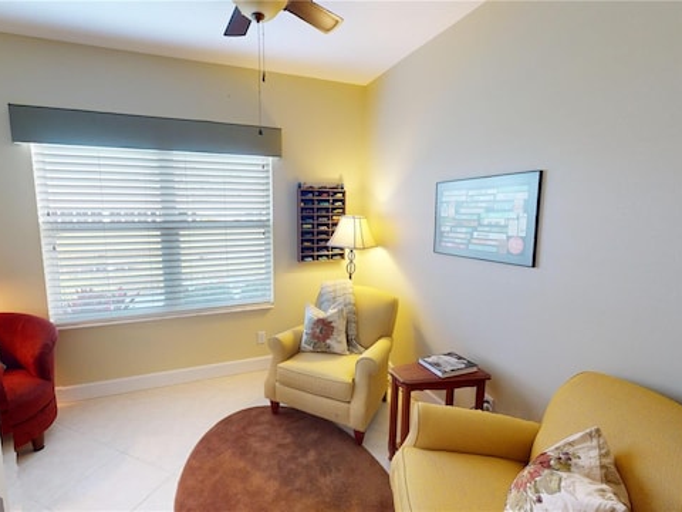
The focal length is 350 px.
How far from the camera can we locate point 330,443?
2.16 metres

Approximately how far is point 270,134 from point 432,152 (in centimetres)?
126

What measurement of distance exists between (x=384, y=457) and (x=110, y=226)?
2383 millimetres

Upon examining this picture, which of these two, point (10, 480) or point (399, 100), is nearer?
point (10, 480)

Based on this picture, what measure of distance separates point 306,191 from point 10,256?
214 cm

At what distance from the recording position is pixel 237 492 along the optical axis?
1.73 m

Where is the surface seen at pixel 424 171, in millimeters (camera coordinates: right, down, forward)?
(563, -588, 2524)

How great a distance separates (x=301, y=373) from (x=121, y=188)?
1.83 metres

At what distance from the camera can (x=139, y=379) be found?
2.63 meters

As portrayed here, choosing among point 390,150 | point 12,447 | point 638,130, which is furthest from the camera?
point 390,150

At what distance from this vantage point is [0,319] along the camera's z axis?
6.76 ft

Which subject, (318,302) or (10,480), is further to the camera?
(318,302)

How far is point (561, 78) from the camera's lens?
1657mm

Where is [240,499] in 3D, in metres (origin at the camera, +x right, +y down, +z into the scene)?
(-0.50, 1.19, 1.68)

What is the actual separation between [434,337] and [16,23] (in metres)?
3.28

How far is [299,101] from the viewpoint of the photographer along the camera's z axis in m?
2.91

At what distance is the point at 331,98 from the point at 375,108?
387 mm

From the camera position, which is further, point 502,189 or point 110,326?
point 110,326

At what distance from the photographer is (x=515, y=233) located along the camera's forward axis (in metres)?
1.88

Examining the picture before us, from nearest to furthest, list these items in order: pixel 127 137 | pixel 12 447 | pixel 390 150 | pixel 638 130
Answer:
pixel 638 130, pixel 12 447, pixel 127 137, pixel 390 150

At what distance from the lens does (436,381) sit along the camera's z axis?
1891 millimetres

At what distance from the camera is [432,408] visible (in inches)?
59.2

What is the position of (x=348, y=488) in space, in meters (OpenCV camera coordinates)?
(0.03, 1.19, 1.82)
